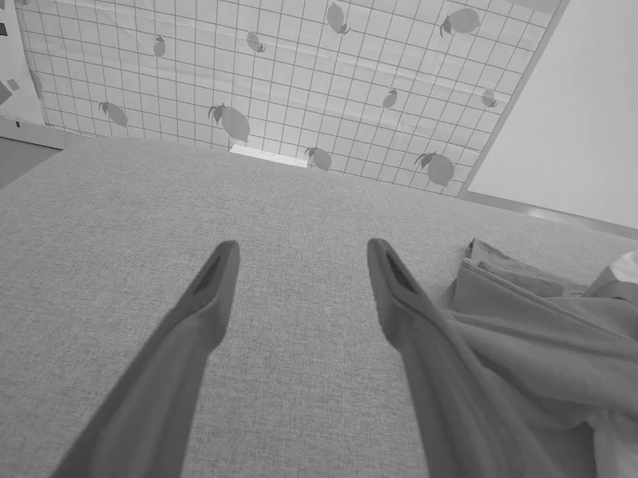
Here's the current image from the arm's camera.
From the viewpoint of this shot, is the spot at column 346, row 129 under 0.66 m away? No.
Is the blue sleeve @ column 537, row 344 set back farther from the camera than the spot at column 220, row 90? No.
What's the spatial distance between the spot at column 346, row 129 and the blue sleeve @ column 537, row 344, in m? 0.761 m.
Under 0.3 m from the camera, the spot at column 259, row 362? Yes.
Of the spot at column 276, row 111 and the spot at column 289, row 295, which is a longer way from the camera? The spot at column 276, row 111.
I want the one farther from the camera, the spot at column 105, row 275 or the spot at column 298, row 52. The spot at column 298, row 52.
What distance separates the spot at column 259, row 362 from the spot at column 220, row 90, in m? 0.798 m.
